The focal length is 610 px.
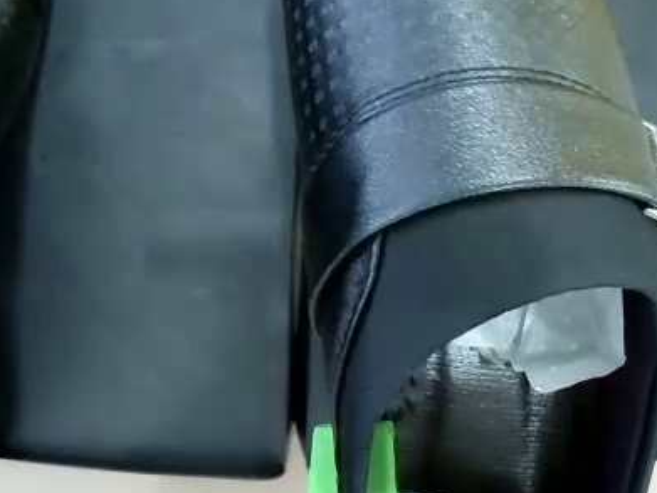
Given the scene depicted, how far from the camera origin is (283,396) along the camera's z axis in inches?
9.75

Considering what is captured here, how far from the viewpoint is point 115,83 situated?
233 millimetres

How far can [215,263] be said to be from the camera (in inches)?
9.57

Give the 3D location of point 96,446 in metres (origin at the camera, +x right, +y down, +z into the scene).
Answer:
(-0.102, 0.085, 0.243)

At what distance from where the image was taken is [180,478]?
301 mm

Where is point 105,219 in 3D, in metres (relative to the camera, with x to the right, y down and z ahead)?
(-0.091, -0.012, 0.238)

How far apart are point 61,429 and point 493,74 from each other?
0.23 metres

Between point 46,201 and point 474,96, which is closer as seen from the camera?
point 474,96

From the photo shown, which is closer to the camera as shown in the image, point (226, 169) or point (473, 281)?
point (473, 281)

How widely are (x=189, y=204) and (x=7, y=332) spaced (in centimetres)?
9.9

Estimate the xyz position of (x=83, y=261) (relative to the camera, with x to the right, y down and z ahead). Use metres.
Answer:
(-0.101, 0.005, 0.239)

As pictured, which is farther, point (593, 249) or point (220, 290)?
point (220, 290)

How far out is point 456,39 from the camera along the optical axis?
0.10 metres

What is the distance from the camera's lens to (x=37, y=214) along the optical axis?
236 millimetres

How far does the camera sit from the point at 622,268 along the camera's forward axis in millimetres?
89

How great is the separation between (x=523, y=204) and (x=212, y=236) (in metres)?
0.17

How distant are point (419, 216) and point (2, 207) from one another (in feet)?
0.68

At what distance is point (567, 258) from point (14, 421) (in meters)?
0.24

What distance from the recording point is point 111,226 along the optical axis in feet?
0.78

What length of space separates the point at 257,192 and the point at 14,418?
147mm

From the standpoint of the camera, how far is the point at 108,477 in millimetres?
298
